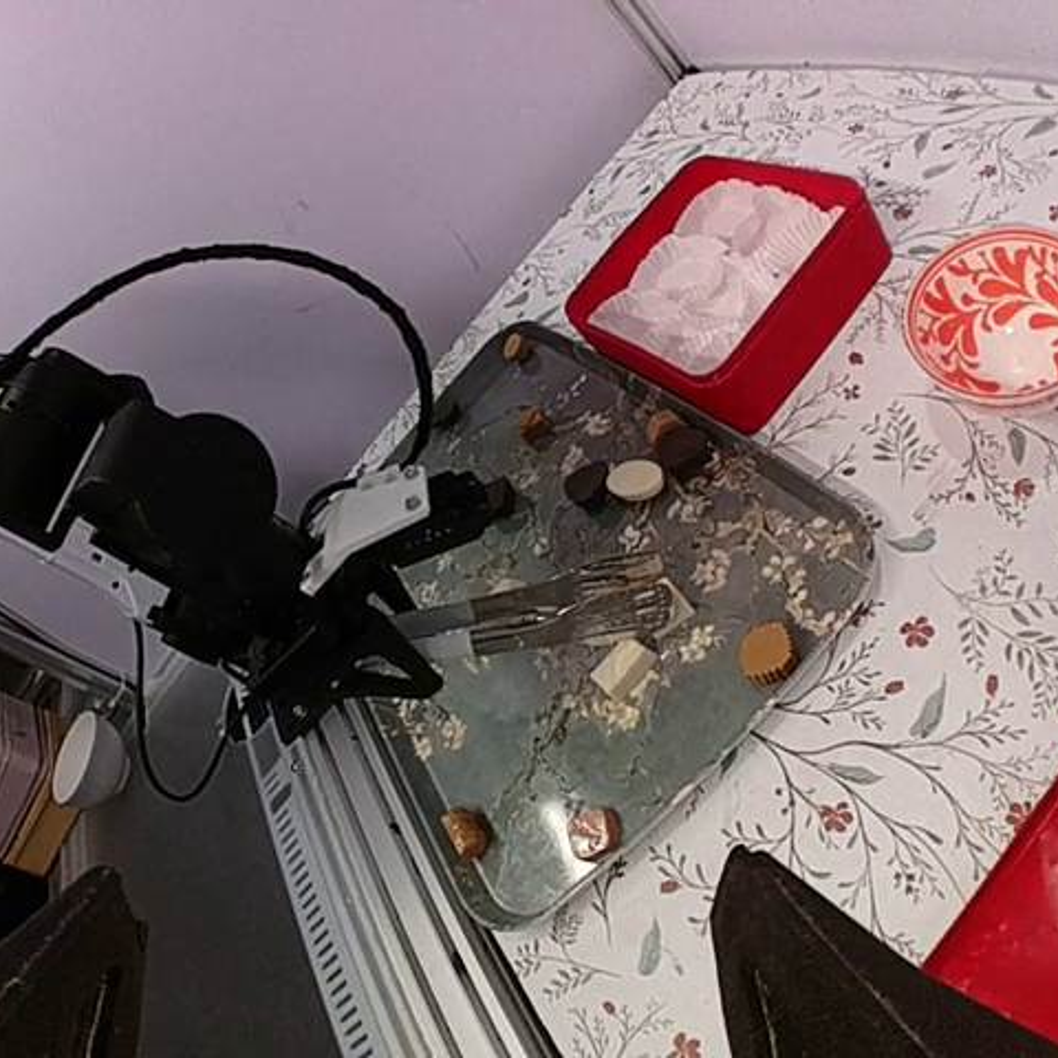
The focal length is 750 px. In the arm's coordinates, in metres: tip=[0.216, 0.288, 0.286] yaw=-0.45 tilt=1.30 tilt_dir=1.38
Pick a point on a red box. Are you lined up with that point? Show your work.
Red box: at (746, 391)
Going straight down, the gripper lands at: (871, 974)
Gap right in the image ≈ 0.045 m (measured in the arm's xy plane; from this camera angle, the point appears left of the landing spot)
Gap up in the image ≈ 0.316 m
Image right, in the arm's axes = (cos(yaw), sin(yaw)) = (cos(-0.45), sin(-0.45)) = (0.900, -0.435)
Image up, in the arm's axes = (-sin(yaw), cos(yaw)) = (0.435, 0.900)
Move = gap right × image right + gap up × image up = 0.045 × (0.900, -0.435) + 0.316 × (0.435, 0.900) = (0.178, 0.265) m
New position = tip + move = (0.216, 0.288) + (0.178, 0.265) = (0.394, 0.553) m
Length of the move = √(0.178² + 0.265²) = 0.319 m
Lined up (within 0.02 m)? 0.319 ≥ 0.02, so no
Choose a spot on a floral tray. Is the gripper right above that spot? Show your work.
Floral tray: at (519, 739)
Going straight down, the gripper lands at: (871, 974)
Gap right in the image ≈ -0.168 m
Gap up in the image ≈ 0.187 m
Image right, in the arm's axes = (cos(yaw), sin(yaw)) = (cos(-0.45), sin(-0.45)) = (0.900, -0.435)
Image up, in the arm's axes = (-sin(yaw), cos(yaw)) = (0.435, 0.900)
Move = gap right × image right + gap up × image up = -0.168 × (0.900, -0.435) + 0.187 × (0.435, 0.900) = (-0.070, 0.241) m
New position = tip + move = (0.216, 0.288) + (-0.070, 0.241) = (0.146, 0.529) m
Length of the move = √((-0.070)² + 0.241²) = 0.251 m
Lined up (within 0.02 m)? 0.251 ≥ 0.02, so no
